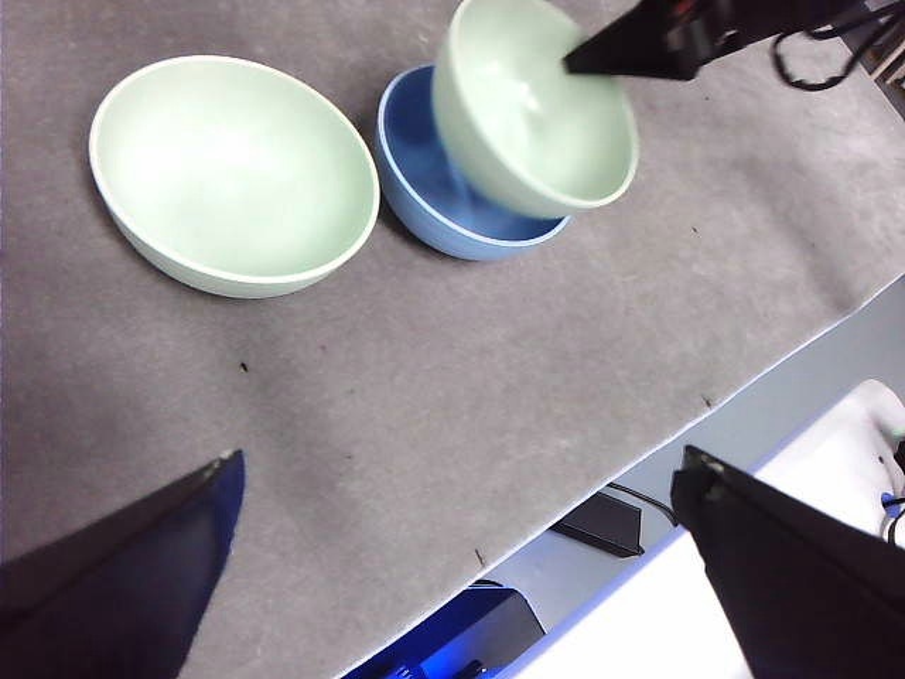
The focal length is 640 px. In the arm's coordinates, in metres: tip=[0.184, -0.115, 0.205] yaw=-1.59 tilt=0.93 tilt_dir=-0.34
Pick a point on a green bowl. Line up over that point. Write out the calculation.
Green bowl: at (542, 137)
Where the gripper would land: (290, 598)
Error right in the image ≈ 0.123 m
Error up in the image ≈ 0.294 m
Image right, in the arm's axes = (cos(yaw), sin(yaw)) = (cos(-1.59), sin(-1.59)) = (-0.019, -1.000)
Image up, in the arm's axes = (-sin(yaw), cos(yaw)) = (1.000, -0.019)
Move = error right × image right + error up × image up = 0.123 × (-0.019, -1.000) + 0.294 × (1.000, -0.019) = (0.292, -0.129) m
Target = tip + move = (0.184, -0.115) + (0.292, -0.129) = (0.476, -0.244) m
Length of the move = √(0.292² + (-0.129)²) = 0.319 m
Lined up before moving (within 0.02 m)? 0.319 ≥ 0.02, so no
